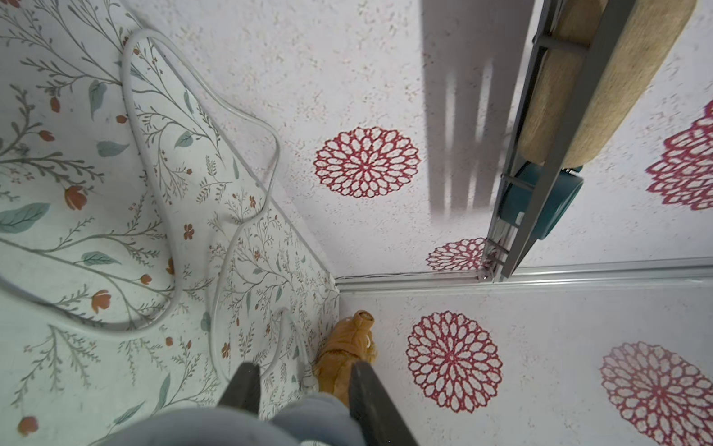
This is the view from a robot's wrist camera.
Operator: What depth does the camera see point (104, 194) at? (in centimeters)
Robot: The camera is 20.5 cm from point (104, 194).
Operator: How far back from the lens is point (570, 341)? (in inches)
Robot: Close to 30.2 in.
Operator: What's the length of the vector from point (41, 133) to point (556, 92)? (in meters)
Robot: I get 0.364 m.
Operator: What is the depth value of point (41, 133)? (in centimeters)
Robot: Looks like 16.6 cm.
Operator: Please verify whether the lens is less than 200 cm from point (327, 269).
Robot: yes
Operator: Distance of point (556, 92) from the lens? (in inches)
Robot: Depth: 9.8 in.
